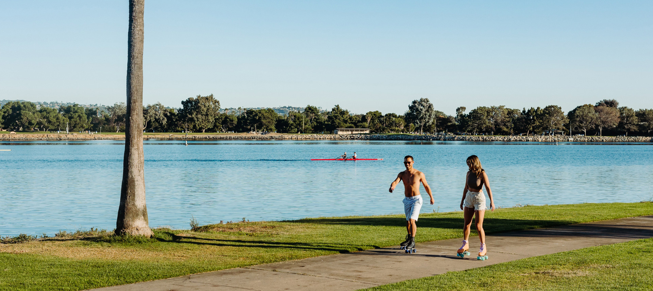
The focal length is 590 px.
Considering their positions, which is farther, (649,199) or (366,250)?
(649,199)

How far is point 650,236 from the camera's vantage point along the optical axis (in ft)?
41.5

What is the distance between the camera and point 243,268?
9.75 meters

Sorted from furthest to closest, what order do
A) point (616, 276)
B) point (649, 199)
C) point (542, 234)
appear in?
point (649, 199) → point (542, 234) → point (616, 276)

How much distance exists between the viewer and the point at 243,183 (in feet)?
136

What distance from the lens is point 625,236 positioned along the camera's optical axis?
1282 centimetres

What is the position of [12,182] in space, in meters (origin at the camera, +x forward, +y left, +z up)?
(42.31, 22.66, -2.67)

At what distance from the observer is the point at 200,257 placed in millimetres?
10711

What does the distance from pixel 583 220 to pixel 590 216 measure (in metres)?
0.99

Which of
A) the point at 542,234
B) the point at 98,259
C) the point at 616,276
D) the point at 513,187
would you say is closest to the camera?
the point at 616,276

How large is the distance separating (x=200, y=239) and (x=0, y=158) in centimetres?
7522

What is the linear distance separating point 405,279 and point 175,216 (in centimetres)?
1701

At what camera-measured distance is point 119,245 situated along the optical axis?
11.9 m

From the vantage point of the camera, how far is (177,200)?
30.7 metres

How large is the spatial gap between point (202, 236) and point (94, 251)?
8.79 feet

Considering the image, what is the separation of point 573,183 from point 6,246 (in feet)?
127

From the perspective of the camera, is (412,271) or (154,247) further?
(154,247)

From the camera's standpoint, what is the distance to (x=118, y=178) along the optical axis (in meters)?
45.7

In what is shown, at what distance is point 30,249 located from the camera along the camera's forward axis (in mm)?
11445

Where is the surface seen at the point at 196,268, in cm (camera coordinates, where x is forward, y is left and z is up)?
(967, 215, -202)

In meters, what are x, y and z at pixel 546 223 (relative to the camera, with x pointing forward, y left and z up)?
(15.30, -5.74, -2.02)

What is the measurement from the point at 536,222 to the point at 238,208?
1516 centimetres

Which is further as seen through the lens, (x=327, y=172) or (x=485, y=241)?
(x=327, y=172)
